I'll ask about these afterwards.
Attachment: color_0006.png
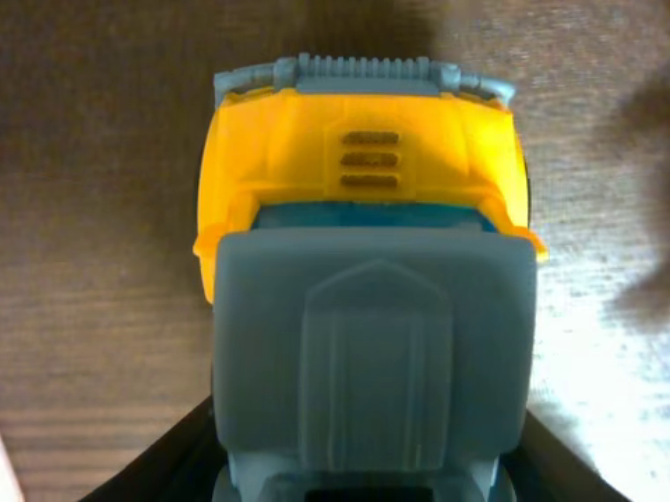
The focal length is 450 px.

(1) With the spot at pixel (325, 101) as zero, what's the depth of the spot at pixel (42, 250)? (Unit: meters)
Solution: The camera's distance to the spot at pixel (42, 250) is greater than its distance to the spot at pixel (325, 101) by 0.050 m.
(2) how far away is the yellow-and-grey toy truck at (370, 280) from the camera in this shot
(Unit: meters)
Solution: The distance from the camera to the yellow-and-grey toy truck at (370, 280) is 0.062 m.
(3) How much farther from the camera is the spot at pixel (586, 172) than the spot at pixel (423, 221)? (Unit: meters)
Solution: The range offset of the spot at pixel (586, 172) beyond the spot at pixel (423, 221) is 0.037 m.
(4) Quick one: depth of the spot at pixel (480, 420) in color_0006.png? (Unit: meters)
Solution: The camera is separated from the spot at pixel (480, 420) in color_0006.png by 0.065 m.
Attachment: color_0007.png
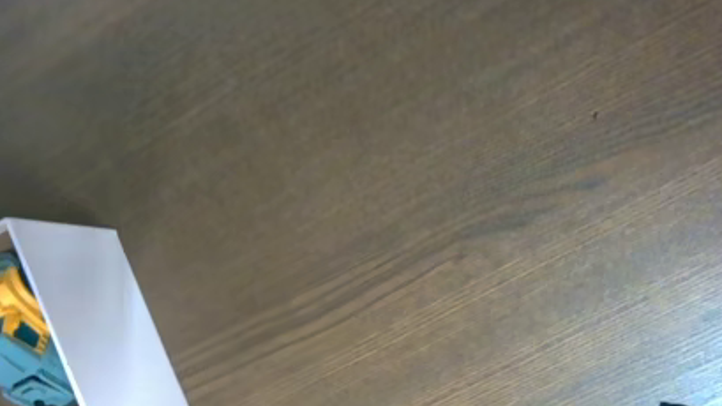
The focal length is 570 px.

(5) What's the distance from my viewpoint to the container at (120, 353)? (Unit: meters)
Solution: The distance from the camera to the container at (120, 353) is 0.337 m.
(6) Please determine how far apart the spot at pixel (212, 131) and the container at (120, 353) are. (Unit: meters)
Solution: The estimated distance from the container at (120, 353) to the spot at pixel (212, 131) is 0.161 m.
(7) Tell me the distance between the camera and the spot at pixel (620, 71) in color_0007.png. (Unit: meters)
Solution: As far as I can tell, the spot at pixel (620, 71) in color_0007.png is 0.367 m from the camera.
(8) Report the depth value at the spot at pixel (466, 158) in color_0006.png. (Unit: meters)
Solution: The picture puts the spot at pixel (466, 158) in color_0006.png at a depth of 0.077 m.
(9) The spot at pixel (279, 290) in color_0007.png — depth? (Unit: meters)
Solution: In camera coordinates, the spot at pixel (279, 290) in color_0007.png has a depth of 0.383 m.
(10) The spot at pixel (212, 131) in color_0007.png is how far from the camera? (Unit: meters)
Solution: The depth of the spot at pixel (212, 131) in color_0007.png is 0.404 m.
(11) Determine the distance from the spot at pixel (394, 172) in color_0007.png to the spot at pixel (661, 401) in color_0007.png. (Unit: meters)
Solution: The spot at pixel (394, 172) in color_0007.png and the spot at pixel (661, 401) in color_0007.png sit about 0.214 m from each other.
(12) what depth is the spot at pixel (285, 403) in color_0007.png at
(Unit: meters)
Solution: The spot at pixel (285, 403) in color_0007.png lies at roughly 0.373 m from the camera.
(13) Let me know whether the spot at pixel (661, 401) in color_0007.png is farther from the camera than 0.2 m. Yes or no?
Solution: Yes.
